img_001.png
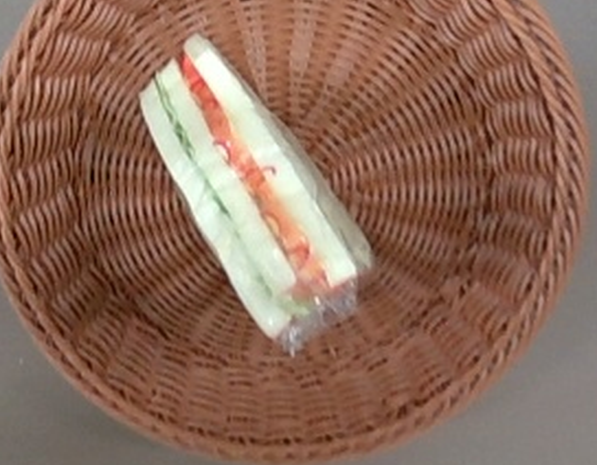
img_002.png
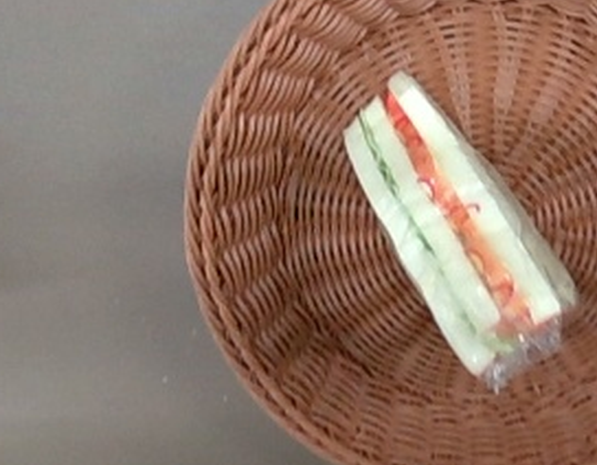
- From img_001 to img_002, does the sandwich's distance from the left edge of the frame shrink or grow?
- Grow.
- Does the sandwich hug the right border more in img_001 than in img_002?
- No.
